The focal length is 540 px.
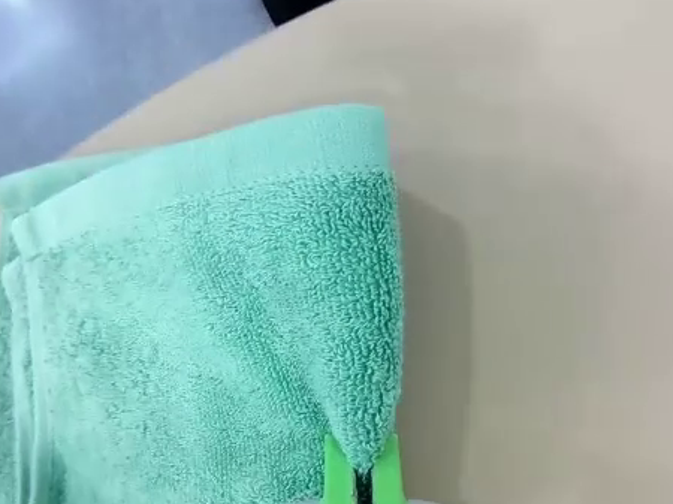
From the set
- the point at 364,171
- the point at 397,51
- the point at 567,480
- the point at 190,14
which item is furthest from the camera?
the point at 190,14

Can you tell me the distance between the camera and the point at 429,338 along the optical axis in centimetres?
17.5

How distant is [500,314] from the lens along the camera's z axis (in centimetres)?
17.0

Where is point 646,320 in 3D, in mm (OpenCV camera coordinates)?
(103, 21, 159)

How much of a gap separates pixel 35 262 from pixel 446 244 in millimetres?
139

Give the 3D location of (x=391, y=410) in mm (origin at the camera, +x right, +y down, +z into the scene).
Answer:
(13, 37, 122)

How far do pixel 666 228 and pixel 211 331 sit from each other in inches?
5.88

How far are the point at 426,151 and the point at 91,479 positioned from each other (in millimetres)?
157

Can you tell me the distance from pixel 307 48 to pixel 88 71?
4.501ft

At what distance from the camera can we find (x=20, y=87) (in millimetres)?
1393

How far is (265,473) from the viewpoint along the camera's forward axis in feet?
0.456

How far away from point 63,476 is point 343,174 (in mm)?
135

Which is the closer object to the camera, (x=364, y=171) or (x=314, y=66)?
(x=364, y=171)

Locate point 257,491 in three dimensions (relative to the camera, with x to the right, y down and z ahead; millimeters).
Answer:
(-22, 66, 139)

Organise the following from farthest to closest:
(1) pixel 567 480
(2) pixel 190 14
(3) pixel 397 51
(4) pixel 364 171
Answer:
(2) pixel 190 14
(3) pixel 397 51
(1) pixel 567 480
(4) pixel 364 171

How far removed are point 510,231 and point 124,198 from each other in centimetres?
12.1

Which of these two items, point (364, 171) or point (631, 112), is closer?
point (364, 171)

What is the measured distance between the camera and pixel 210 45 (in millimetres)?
1236

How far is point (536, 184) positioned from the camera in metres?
0.173

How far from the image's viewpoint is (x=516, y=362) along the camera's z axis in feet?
0.549

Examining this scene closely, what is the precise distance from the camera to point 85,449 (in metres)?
0.154

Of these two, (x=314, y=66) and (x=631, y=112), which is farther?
(x=314, y=66)

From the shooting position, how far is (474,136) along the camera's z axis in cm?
18.0
